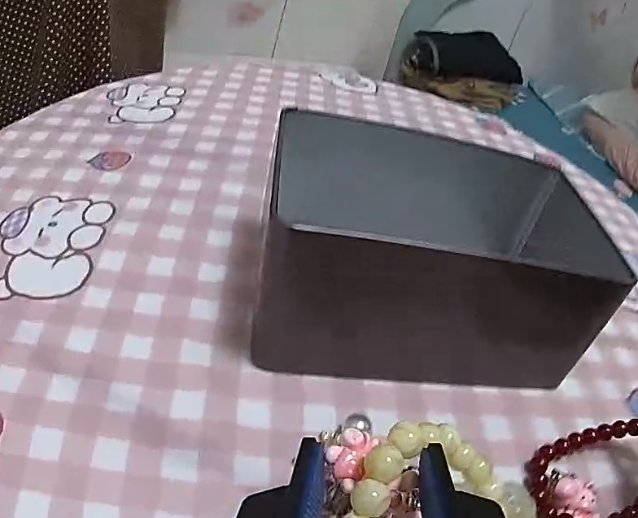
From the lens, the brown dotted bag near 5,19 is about 0.590 m away.
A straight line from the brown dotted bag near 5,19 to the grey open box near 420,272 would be 0.775 m long.
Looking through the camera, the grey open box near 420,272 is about 0.159 m away.
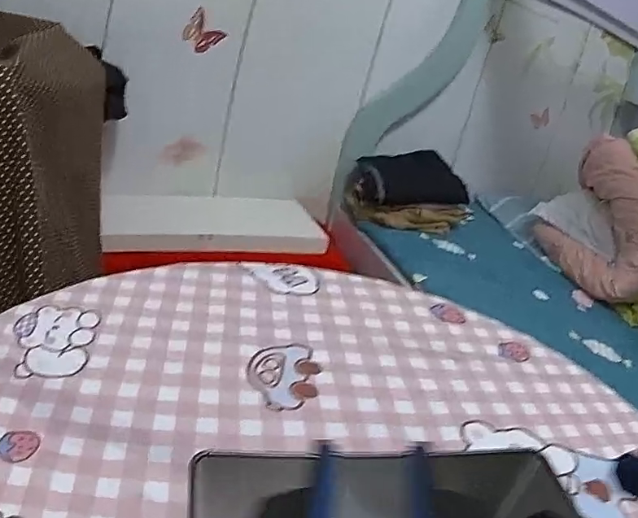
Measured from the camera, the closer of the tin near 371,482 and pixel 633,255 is the tin near 371,482.
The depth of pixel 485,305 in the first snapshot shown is 0.169 m.
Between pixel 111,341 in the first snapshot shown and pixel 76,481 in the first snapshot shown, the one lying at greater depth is pixel 111,341 in the first snapshot shown.
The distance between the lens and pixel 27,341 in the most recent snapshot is 0.291 m.
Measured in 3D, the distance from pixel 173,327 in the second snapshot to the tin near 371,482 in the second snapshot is 0.204 m.
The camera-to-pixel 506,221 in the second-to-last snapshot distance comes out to 0.258 m.
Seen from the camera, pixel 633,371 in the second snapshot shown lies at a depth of 0.955 m.
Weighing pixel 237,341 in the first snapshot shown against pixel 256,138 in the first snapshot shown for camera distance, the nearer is pixel 237,341 in the first snapshot shown.
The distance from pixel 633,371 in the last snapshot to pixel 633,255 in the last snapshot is 0.383 m.
